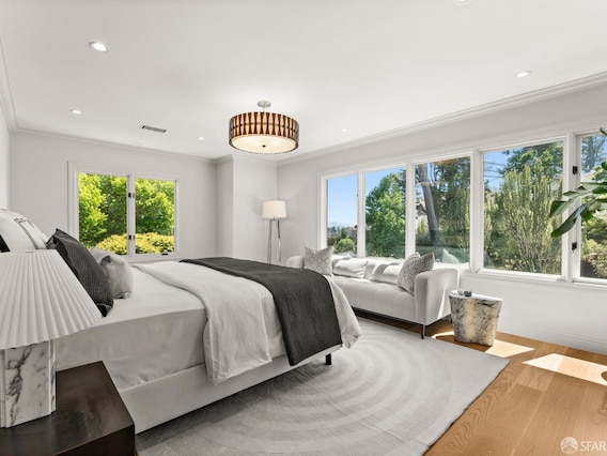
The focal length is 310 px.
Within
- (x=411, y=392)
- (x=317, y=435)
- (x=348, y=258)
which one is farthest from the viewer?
(x=348, y=258)

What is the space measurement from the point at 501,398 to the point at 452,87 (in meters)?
2.72

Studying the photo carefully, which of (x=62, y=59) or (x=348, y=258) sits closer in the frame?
(x=62, y=59)

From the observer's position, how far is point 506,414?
6.63ft

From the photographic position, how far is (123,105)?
11.3 ft

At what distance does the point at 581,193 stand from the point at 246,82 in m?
3.08

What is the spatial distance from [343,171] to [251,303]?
12.1 ft

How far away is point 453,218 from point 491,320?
1.42 metres

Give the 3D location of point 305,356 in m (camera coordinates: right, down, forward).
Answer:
(0.01, 0.92, 2.20)

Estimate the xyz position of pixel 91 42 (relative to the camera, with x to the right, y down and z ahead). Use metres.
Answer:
(-1.61, -1.40, 2.27)

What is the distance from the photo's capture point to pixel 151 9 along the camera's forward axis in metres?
1.94

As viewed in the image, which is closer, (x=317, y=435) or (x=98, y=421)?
(x=98, y=421)

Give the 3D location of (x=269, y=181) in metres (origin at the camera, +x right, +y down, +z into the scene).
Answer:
(-0.69, -0.94, 6.23)

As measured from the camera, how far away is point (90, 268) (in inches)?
64.2

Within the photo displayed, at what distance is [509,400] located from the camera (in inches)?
85.8

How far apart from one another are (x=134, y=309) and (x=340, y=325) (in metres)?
1.56

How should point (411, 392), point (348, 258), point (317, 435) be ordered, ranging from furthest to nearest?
point (348, 258), point (411, 392), point (317, 435)

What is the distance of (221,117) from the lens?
379 centimetres

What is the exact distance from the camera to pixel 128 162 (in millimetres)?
5152

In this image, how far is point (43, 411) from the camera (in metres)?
0.92

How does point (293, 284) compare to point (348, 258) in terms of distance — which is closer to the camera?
point (293, 284)

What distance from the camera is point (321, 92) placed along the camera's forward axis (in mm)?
3167

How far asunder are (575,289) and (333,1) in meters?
3.42
